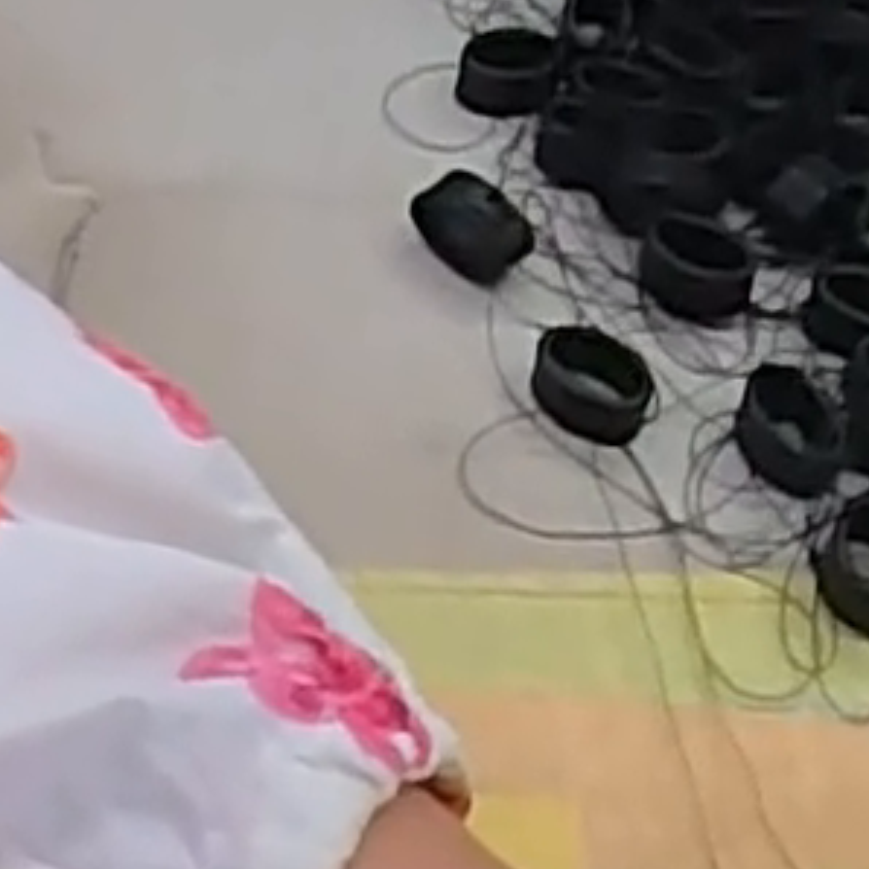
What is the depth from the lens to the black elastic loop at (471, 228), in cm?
33.4
